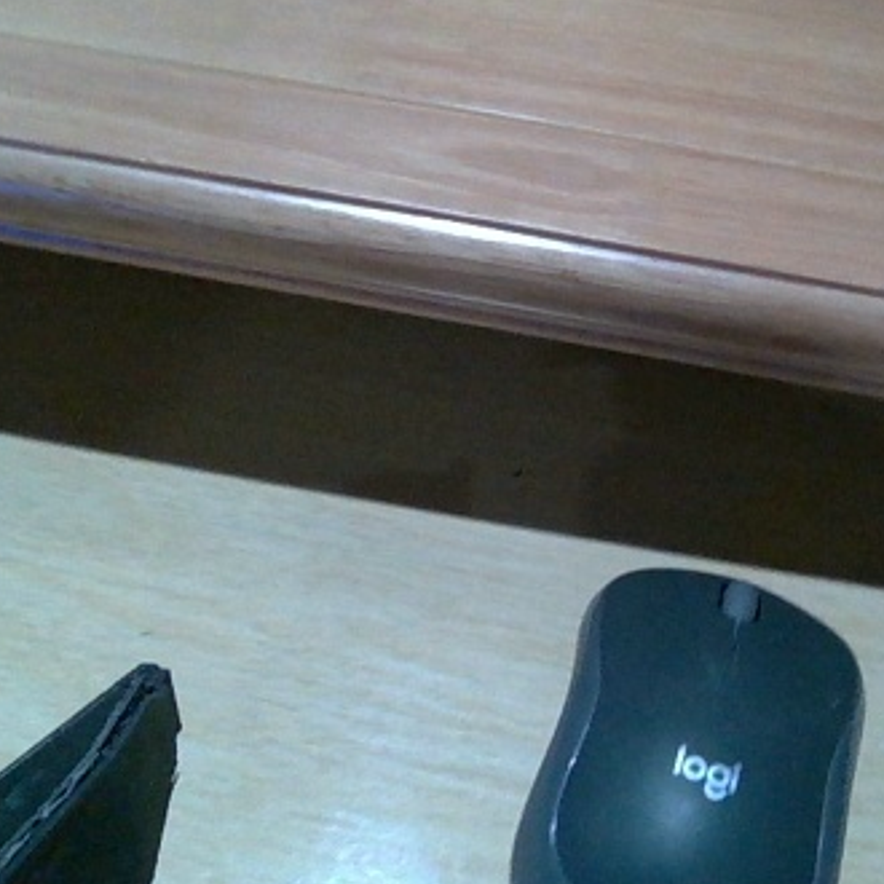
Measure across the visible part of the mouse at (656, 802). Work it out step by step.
True size ≈ 5.3 cm
Edge pixels: (538, 773), (842, 849)
Apparent size = √((842 - 538)² + (849 - 773)²) = 313 px
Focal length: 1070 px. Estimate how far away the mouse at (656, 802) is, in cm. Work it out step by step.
Depth = focal length × true size / apparent size = 1070 × 5.3 / 313 = 18.1 cm
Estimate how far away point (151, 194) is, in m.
0.216
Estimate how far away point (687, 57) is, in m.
0.273
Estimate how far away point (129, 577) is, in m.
0.236
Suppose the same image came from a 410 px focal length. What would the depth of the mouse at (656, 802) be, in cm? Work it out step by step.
Depth = focal length × true size / apparent size = 410 × 5.3 / 313 = 6.9 cm
